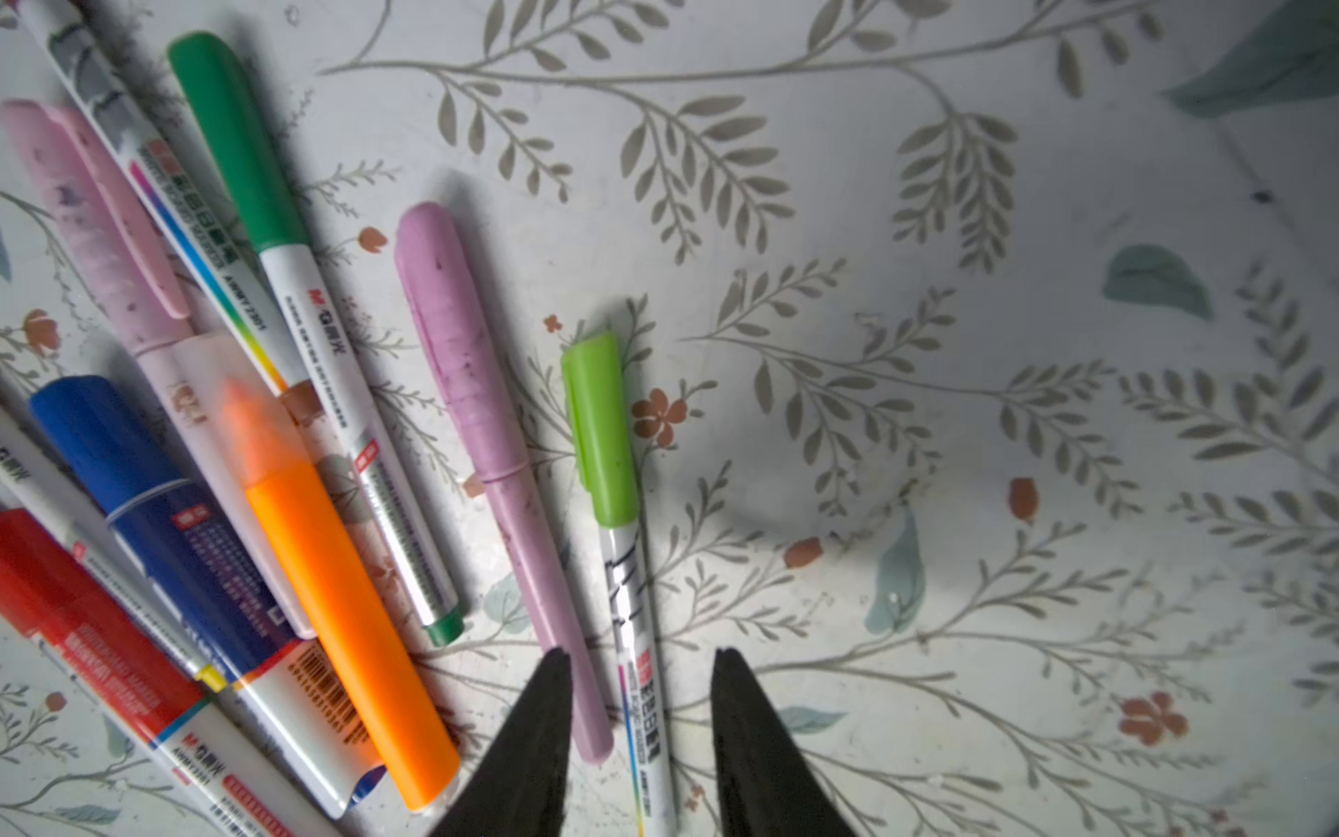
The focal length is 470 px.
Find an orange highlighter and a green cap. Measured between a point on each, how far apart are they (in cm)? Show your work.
Orange highlighter: at (267, 455), depth ≈ 11.7 cm
Green cap: at (593, 367), depth ≈ 10.2 cm
Offset across the image ≈ 8.5 cm
Depth offset = 11.7 − 10.2 = 1.5 cm
Total distance = √(offset across the image² + depth offset²) = √(8.5² + 1.5²) = 8.6 cm
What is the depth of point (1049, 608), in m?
0.11
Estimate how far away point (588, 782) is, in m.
0.14
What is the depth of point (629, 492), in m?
0.11
